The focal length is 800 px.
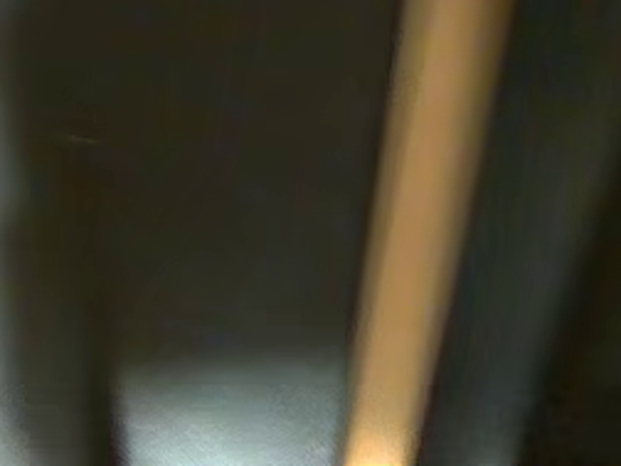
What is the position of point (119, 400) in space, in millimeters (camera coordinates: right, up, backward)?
(-21, -18, -86)

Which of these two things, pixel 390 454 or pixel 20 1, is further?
pixel 390 454

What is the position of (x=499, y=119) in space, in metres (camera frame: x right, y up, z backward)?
(0.018, 0.011, -0.081)

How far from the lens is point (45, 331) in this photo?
0.08 metres

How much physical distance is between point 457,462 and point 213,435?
0.095ft

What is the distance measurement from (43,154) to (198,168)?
0.050ft

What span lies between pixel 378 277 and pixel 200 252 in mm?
19

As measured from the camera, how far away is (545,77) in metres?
0.08

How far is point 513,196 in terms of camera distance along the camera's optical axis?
0.275 feet

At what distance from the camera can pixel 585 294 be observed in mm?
88

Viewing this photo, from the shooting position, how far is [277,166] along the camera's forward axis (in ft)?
0.26

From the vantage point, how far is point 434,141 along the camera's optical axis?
8.1cm

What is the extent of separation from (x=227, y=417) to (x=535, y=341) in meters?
0.04

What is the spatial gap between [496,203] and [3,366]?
55 mm

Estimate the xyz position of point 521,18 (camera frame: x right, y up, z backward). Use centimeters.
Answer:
(2.0, 2.0, -7.8)

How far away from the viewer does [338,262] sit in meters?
0.08

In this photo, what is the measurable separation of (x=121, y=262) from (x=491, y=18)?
1.70 inches

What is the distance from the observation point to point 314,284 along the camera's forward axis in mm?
84

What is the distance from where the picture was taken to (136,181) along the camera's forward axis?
79mm
